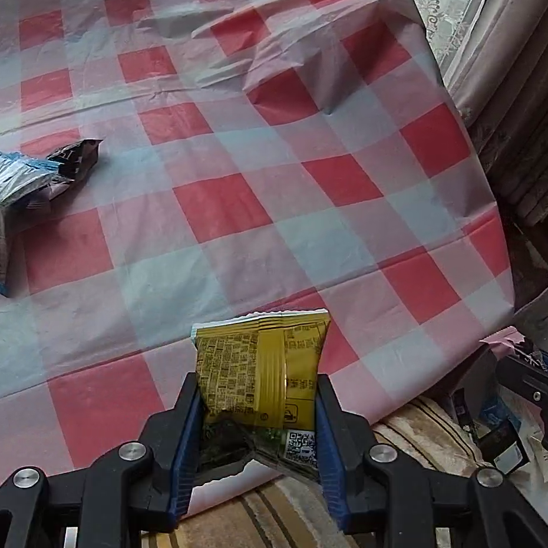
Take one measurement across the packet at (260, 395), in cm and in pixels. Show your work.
True span ≈ 4.9 cm
Endpoints: (260, 312), (261, 461)
Span in pixels = √((261 - 260)² + (461 - 312)²) = 149 px
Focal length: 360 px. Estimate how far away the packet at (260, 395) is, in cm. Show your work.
Distance from the camera = focal length · true span / span in pixels = 360 · 4.9 / 149 = 11.8 cm
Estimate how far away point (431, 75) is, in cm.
26.9
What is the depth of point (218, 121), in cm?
30.6
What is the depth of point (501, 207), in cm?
147.0
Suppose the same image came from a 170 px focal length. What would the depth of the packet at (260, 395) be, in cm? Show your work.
Distance from the camera = focal length · true span / span in pixels = 170 · 4.9 / 149 = 5.6 cm
